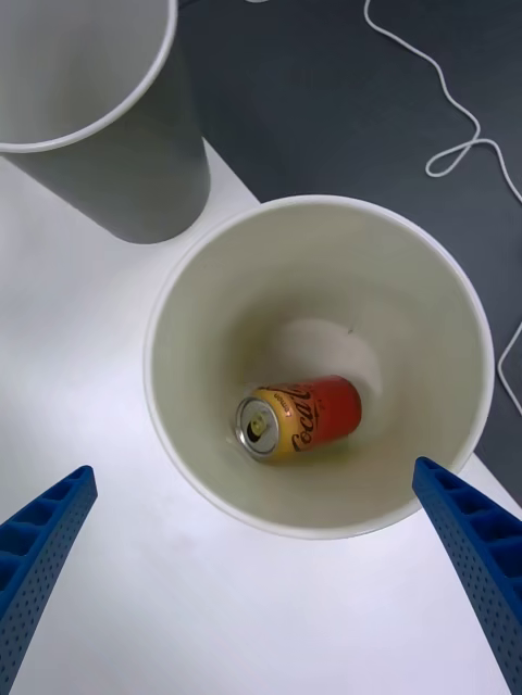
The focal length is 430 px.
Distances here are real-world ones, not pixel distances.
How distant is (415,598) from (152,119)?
1.695 feet

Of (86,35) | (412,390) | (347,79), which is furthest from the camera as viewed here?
(347,79)

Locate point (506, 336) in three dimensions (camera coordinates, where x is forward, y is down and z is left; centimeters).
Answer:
(115.1, -4.0, -67.7)

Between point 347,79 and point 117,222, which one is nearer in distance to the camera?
point 117,222

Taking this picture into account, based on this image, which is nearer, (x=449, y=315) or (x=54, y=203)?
(x=449, y=315)

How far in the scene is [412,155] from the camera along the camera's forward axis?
1.284m

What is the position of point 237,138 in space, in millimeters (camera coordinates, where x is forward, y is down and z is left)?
(1363, -682, 61)

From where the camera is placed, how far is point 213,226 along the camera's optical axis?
0.537 metres

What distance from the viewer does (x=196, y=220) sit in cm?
54.2

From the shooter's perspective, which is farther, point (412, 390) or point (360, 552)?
point (360, 552)

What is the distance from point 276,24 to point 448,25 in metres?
0.556

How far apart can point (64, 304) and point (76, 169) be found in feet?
0.790

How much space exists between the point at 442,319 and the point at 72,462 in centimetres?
43.6

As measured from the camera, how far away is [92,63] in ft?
1.373

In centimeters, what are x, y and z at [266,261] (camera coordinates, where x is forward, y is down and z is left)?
(33.4, -7.0, -0.8)

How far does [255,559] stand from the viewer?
0.462 metres

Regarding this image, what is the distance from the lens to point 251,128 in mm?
1366

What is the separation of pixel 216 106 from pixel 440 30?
0.751 m

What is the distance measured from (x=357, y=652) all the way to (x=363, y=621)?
3.0 cm

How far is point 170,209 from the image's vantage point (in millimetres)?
475

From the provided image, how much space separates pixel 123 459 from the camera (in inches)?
19.70

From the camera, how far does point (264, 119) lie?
53.91 inches

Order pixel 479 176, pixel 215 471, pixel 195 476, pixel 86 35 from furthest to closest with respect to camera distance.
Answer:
pixel 479 176 > pixel 86 35 > pixel 215 471 > pixel 195 476
